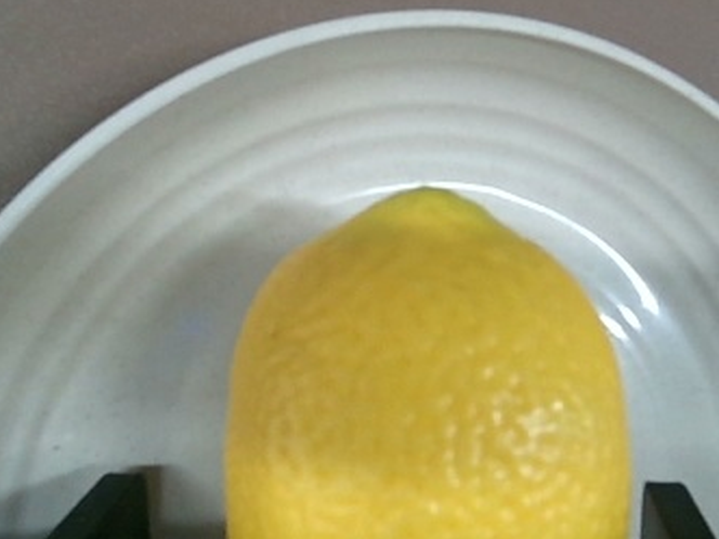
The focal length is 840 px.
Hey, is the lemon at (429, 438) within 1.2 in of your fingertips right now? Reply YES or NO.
NO
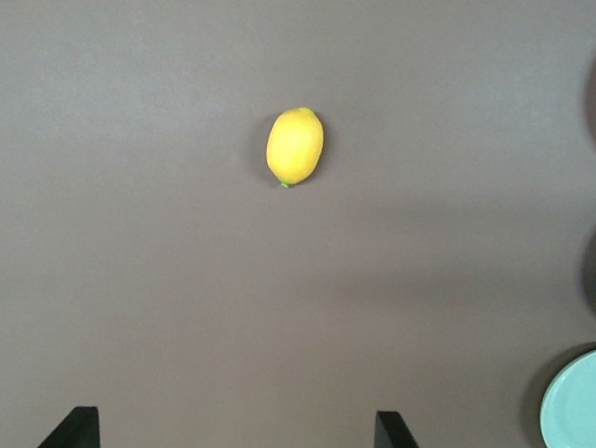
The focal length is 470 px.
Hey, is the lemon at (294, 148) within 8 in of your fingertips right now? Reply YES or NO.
NO
